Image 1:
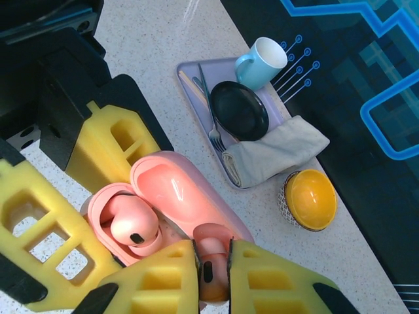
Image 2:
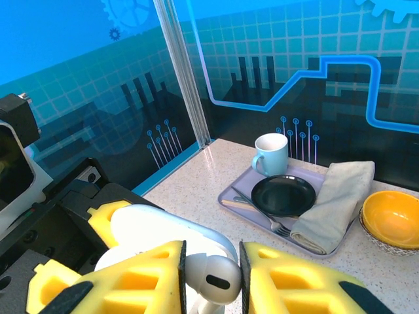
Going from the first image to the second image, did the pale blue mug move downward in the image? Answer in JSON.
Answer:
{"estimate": "yes"}
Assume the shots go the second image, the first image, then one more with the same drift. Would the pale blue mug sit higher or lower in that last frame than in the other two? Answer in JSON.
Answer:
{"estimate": "higher"}
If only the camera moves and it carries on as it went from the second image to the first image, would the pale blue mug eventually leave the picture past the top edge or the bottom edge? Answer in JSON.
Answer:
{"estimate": "the top edge"}
